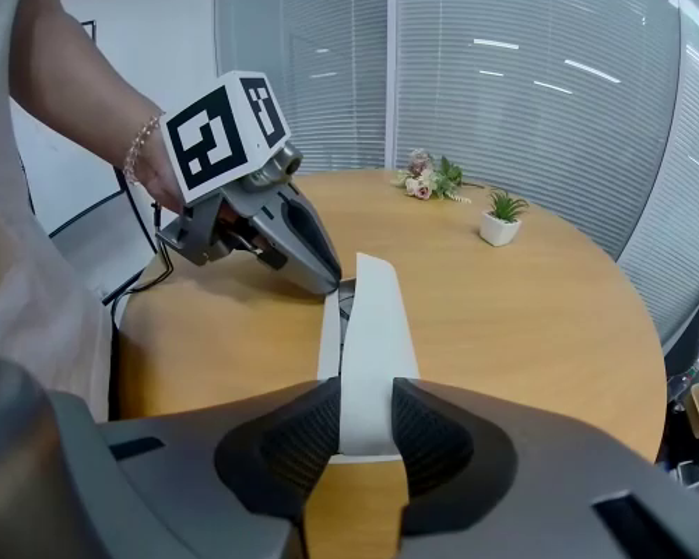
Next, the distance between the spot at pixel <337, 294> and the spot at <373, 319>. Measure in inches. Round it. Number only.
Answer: 3
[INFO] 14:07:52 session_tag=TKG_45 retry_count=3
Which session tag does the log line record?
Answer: The log line records the session tag TKG_45.
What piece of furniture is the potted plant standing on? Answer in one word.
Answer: Table
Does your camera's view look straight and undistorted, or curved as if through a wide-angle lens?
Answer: The view looks curved, as if through a wide-angle lens.
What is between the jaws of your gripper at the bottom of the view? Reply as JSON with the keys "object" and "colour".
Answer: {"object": "flat panel or flap", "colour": "white"}
